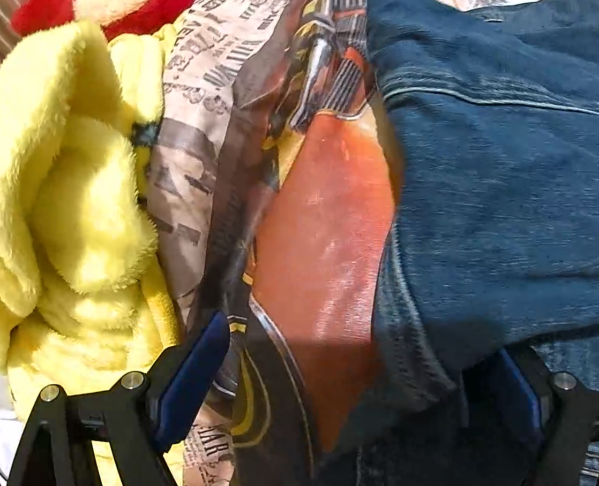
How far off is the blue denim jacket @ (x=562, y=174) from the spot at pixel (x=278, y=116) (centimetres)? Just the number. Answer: 15.3
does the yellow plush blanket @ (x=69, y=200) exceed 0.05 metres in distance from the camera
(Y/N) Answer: Y
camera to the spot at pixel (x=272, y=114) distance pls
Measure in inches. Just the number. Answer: 7.2
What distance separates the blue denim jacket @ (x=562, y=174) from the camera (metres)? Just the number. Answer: 0.094
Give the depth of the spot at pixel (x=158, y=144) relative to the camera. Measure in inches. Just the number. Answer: 6.2
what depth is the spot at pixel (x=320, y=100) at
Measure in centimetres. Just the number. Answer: 17.9
